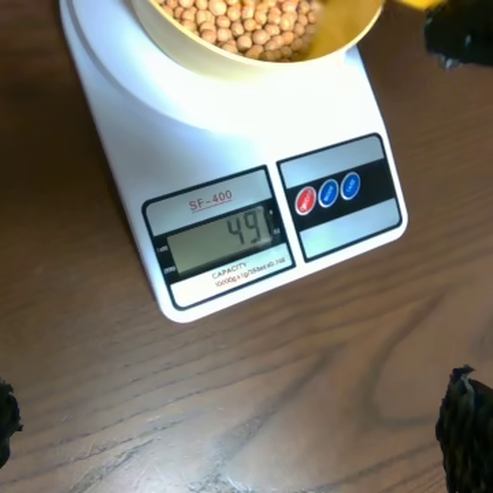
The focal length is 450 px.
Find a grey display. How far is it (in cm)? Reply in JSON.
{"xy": [232, 234], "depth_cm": 22.2}
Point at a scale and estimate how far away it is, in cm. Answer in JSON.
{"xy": [252, 163], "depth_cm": 22.5}
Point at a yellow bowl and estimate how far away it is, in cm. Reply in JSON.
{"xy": [177, 45], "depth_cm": 17.4}
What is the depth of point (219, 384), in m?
0.23
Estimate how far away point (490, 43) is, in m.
0.16
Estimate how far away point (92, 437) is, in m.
0.21
